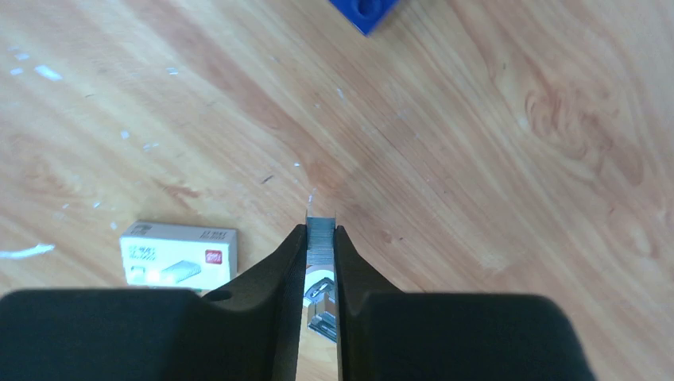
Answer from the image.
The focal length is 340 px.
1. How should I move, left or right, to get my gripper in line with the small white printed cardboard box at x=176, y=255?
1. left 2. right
1
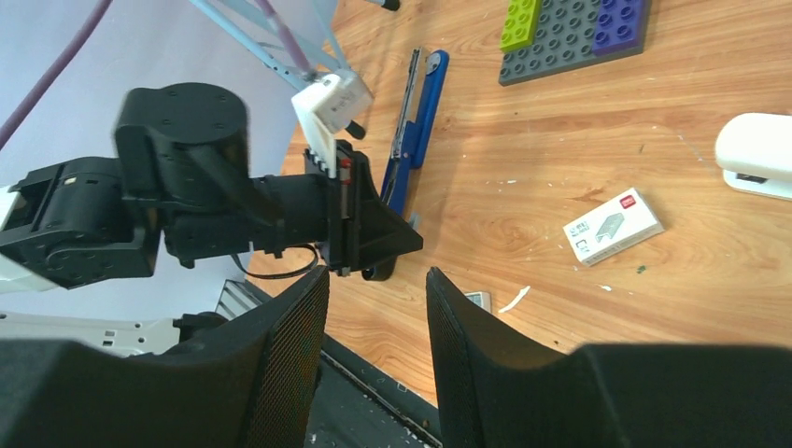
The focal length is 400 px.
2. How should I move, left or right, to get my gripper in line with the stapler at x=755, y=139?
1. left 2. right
2
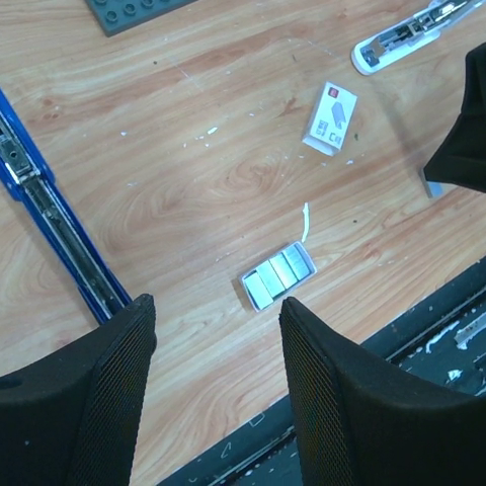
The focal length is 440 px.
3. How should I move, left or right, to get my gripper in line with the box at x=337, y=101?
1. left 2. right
2
